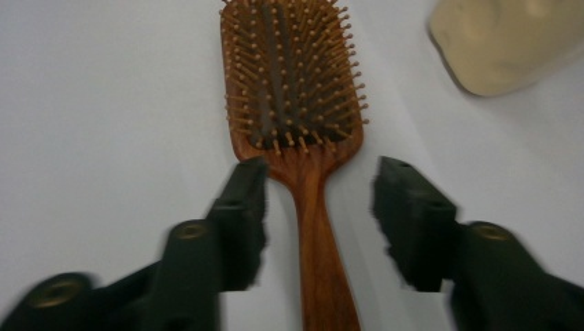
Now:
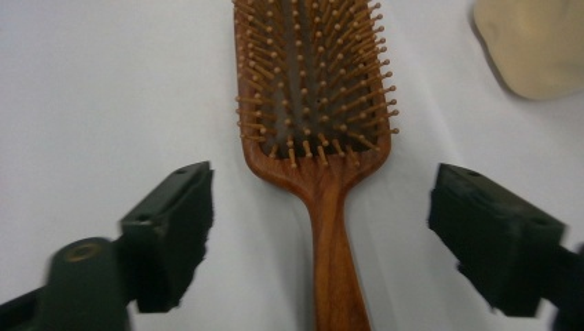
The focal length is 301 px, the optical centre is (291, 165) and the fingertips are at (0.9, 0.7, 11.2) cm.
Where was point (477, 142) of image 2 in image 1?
[438, 134]
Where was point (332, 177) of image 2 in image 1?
[313, 164]
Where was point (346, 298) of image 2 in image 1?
[329, 271]
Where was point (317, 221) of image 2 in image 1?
[301, 203]
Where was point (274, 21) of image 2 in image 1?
[257, 29]
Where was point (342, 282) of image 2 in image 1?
[325, 256]
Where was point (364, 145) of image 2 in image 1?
[339, 135]
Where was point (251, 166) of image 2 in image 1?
[239, 157]
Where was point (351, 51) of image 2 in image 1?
[325, 54]
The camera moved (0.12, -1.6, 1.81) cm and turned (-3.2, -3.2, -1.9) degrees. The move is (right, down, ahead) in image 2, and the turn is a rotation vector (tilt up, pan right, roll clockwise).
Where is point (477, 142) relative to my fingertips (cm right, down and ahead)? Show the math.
Match in image 1: (438, 134)
Lens distortion: small
Without the rotation = (438, 134) rotated by (3.2, 3.2, 1.9) degrees = (462, 121)
Disparity in y = 121 − 142 = -21 px
Pixels from centre = 121 − 165 = -44 px
Depth = (focal length × move down − pixels from centre × move ahead) / disparity = (301 × (-1.6) − (-44) × 1.81) / (-21) = (-481.6 − (-79.64)) / (-21) = -401.96 / (-21) = 19.1 cm
Right of the camera = (x − centre x) × depth / focal length = (477 − 291) × 19.1 / 301 = 11.8 cm
Down from the camera = (y − centre y) × depth / focal length = (142 − 165) × 19.1 / 301 = -1.5 cm
From the fingertips = (right, down, depth) − fingertips = (11.8, -1.5, 19.1) − (0.9, 0.7, 11.2) = (10.9, -2.2, 7.9) cm
If I closed now, would that point be between the fingertips? no
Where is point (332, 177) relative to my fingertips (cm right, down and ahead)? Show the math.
Match in image 1: (313, 164)
Lens distortion: small
Without the rotation = (313, 164) rotated by (3.2, 3.2, 1.9) degrees = (330, 148)
Disparity in y = 148 − 177 = -29 px
Pixels from centre = 148 − 165 = -17 px
Depth = (focal length × move down − pixels from centre × move ahead) / disparity = (301 × (-1.6) − (-17) × 1.81) / (-29) = (-481.6 − (-30.77)) / (-29) = -450.83 / (-29) = 15.5 cm
Right of the camera = (x − centre x) × depth / focal length = (332 − 291) × 15.5 / 301 = 2.1 cm
Down from the camera = (y − centre y) × depth / focal length = (177 − 165) × 15.5 / 301 = 0.6 cm
From the fingertips = (right, down, depth) − fingertips = (2.1, 0.6, 15.5) − (0.9, 0.7, 11.2) = (1.2, -0.1, 4.3) cm
If I closed now, would that point be between the fingertips? no
